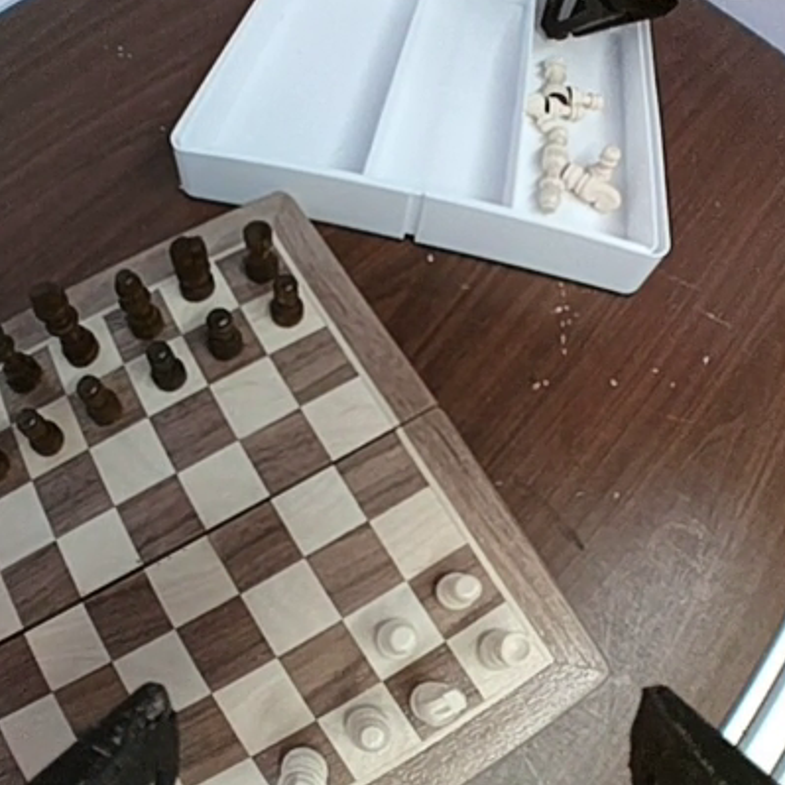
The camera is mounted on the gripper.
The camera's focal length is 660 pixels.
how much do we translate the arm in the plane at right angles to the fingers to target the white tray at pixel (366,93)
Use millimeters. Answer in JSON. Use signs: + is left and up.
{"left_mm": 27, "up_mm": 92}
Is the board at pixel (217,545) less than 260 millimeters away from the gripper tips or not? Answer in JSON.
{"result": true}
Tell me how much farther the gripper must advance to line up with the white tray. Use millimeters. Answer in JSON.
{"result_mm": 381}
